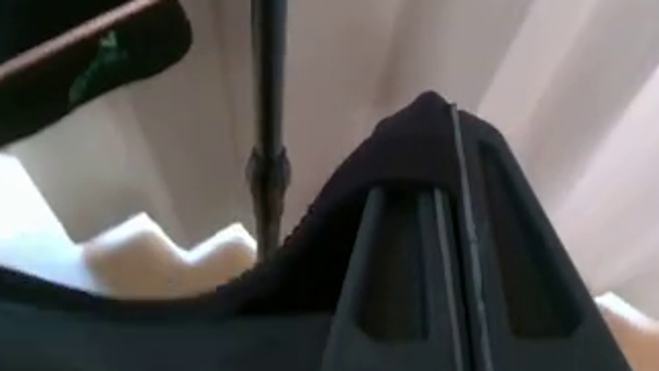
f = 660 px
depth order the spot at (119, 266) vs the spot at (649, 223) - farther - The spot at (119, 266).
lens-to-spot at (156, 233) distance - 142 cm.
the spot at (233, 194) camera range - 126 cm.
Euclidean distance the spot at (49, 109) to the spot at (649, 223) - 87 cm.
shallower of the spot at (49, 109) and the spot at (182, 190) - The spot at (49, 109).
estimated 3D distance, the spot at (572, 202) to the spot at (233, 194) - 62 cm.
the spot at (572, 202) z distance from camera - 94 cm.
